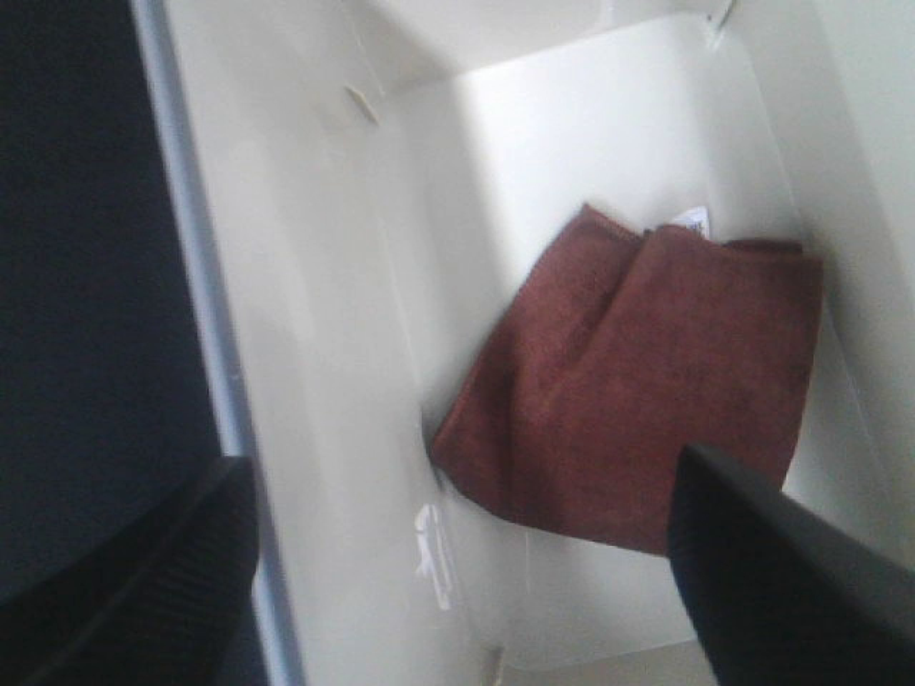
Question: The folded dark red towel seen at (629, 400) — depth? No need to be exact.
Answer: 13 in

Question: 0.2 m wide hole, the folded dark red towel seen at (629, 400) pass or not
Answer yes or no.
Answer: yes

